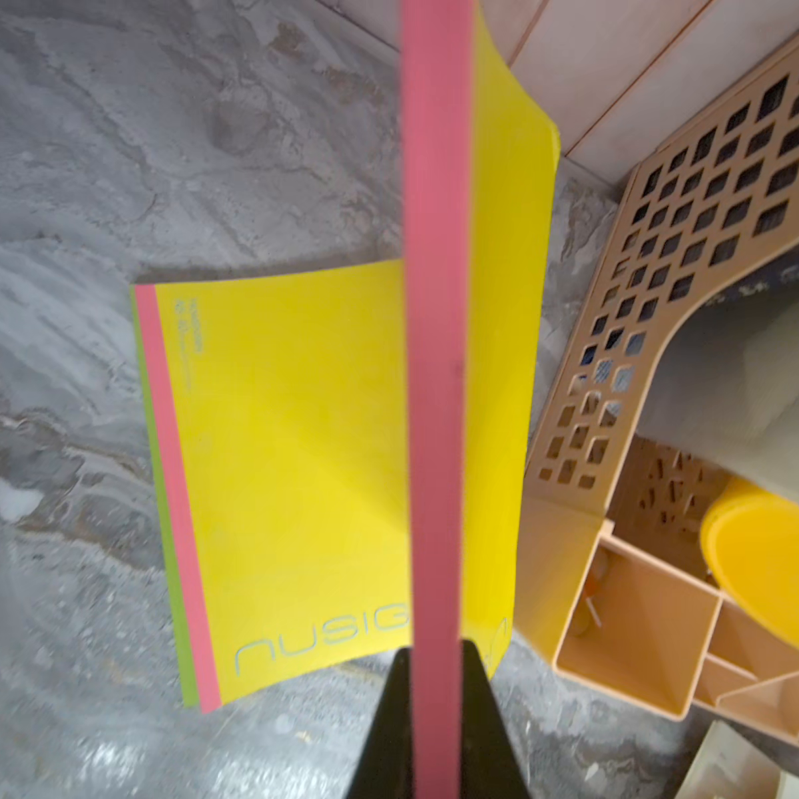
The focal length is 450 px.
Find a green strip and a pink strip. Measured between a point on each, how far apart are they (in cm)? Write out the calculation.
Green strip: pixel (160, 487), depth ≈ 24.1 cm
Pink strip: pixel (147, 297), depth ≈ 23.4 cm
Gap in the image plane ≈ 9.4 cm
Depth gap = 24.1 - 23.4 = 0.7 cm
Total distance = sqrt(gap in the image plane^2 + depth gap^2) = sqrt(9.4^2 + 0.7^2) = 9.4 cm
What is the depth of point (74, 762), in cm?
22.6
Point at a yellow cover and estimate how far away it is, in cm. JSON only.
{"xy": [271, 359], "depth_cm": 25.9}
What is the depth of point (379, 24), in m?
0.29
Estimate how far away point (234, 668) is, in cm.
24.5
